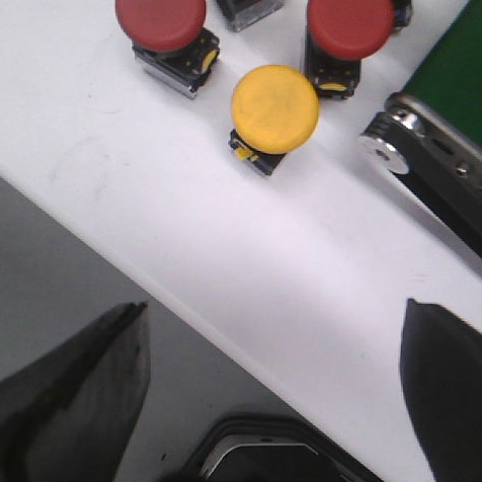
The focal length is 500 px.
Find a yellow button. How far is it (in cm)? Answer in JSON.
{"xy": [273, 98], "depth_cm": 21.1}
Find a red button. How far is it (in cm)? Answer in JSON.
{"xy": [350, 29], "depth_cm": 21.3}
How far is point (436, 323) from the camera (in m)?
0.102
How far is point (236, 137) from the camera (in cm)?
24.7
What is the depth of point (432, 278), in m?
0.287
